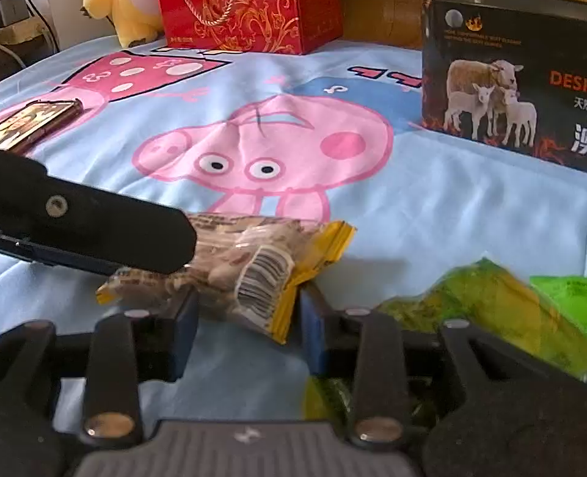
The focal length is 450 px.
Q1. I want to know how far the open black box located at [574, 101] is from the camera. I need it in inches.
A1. The open black box located at [574, 101] sits about 8.1 inches away.

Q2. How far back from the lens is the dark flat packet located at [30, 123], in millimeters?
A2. Looks like 341 millimeters.

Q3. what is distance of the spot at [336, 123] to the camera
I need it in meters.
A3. Somewhere near 0.293 meters.

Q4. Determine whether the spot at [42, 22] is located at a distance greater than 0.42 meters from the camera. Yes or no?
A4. Yes

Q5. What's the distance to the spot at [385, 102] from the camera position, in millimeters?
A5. Depth: 315 millimeters.

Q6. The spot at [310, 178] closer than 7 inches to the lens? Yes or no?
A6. No

